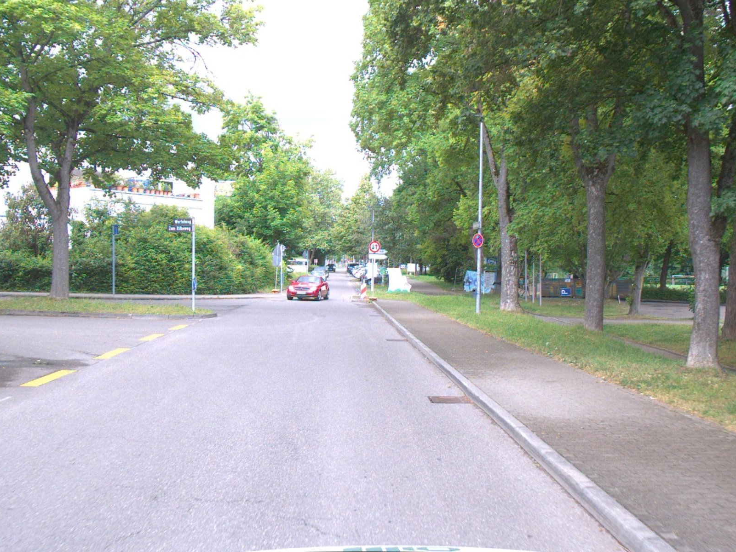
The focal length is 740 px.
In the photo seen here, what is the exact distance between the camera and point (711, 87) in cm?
1070

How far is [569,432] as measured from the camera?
688 cm

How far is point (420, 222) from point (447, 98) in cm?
4393

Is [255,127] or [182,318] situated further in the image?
[255,127]

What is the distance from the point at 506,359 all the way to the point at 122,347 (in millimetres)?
7314

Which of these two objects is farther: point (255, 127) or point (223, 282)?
point (255, 127)

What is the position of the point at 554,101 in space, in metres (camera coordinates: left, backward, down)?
(-2.88, -11.44, -2.56)

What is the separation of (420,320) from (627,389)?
14.0m

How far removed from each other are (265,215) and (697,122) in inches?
2070

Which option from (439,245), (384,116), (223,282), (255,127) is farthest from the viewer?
(439,245)

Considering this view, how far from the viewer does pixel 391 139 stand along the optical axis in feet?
81.0

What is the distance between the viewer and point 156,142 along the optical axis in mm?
25349

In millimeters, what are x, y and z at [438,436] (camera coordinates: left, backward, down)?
(-674, -7147, 1471)

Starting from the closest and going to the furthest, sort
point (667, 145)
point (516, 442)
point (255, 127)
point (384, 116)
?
point (516, 442)
point (667, 145)
point (384, 116)
point (255, 127)

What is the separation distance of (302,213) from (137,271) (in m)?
26.9

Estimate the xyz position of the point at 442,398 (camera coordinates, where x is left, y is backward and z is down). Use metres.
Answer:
(-0.94, -9.39, 1.48)

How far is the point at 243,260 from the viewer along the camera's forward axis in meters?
42.8

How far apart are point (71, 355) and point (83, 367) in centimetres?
167

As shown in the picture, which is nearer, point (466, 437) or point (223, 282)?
point (466, 437)

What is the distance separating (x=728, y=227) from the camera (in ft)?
35.4

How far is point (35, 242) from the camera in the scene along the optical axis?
110 ft

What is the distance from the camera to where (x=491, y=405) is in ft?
27.6

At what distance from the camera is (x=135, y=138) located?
83.2 ft
